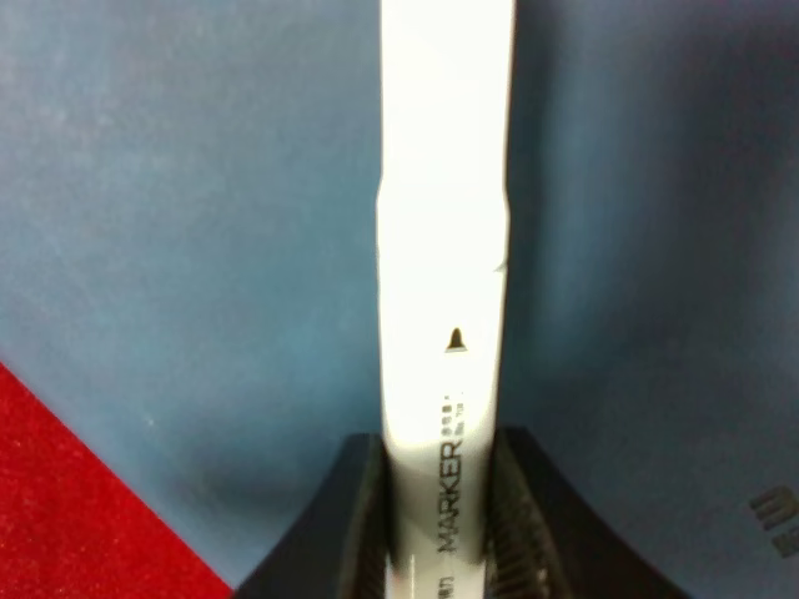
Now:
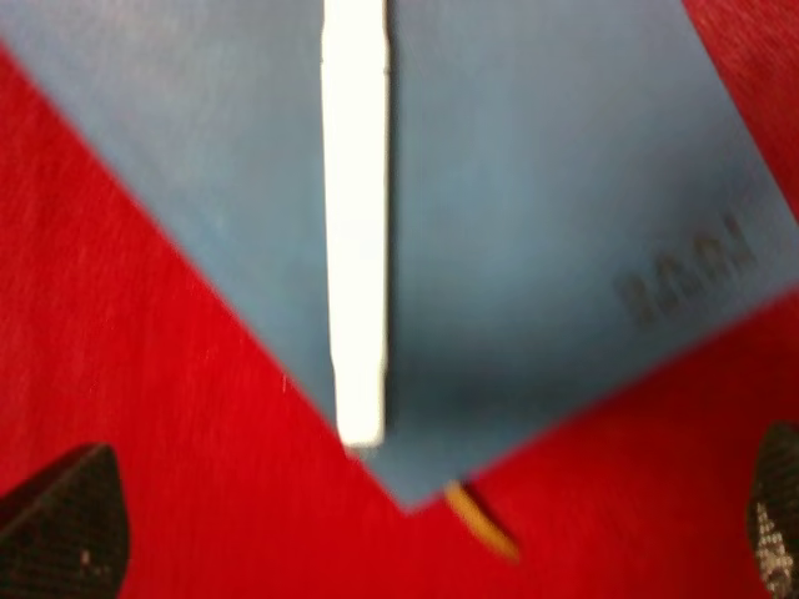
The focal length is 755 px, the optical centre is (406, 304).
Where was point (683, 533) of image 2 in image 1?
on the gripper
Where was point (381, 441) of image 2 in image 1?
out of view
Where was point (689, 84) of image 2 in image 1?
out of view
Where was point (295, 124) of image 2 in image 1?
[277, 261]
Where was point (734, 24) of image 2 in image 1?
out of view
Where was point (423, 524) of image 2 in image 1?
out of view
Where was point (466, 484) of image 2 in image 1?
out of view
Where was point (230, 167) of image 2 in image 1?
[177, 324]
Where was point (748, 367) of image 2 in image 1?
out of view
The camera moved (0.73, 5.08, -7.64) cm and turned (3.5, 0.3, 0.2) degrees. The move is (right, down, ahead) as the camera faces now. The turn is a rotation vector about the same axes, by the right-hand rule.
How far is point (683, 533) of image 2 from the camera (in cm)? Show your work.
Match in image 1: it moves with the camera, so can't triangulate
Estimated depth ≈ 11.6 cm
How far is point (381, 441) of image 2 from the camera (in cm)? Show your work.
Match in image 1: out of view, so can't triangulate
Estimated depth ≈ 24.5 cm
